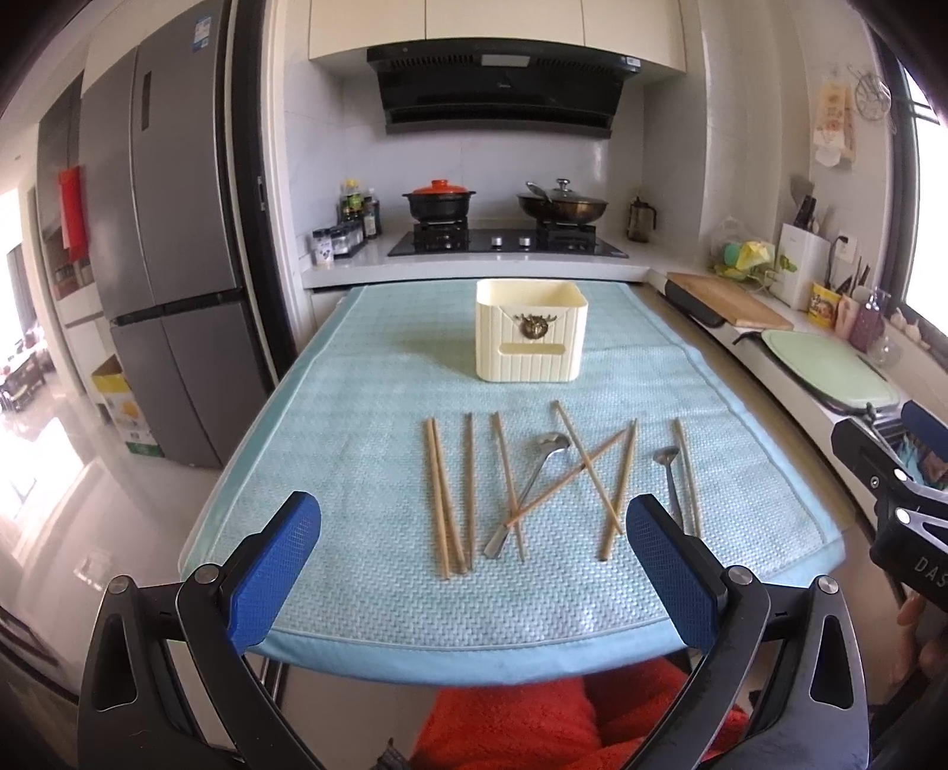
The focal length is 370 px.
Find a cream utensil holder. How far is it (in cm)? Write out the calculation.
Pixel: (531, 324)
Opposite edges: (475, 329), (584, 332)
Apparent span = sqrt((584 - 475)^2 + (332 - 329)^2) = 109 px
Real span ≈ 15.7 cm
Depth = focal length * real span / apparent span = 370 * 15.7 / 109 = 53.3 cm
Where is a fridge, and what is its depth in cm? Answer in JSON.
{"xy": [185, 314], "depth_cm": 94.0}
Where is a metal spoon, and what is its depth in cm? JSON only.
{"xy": [551, 445], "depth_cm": 43.0}
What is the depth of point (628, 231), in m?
1.35
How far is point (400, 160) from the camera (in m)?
1.25
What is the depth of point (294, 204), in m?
0.86
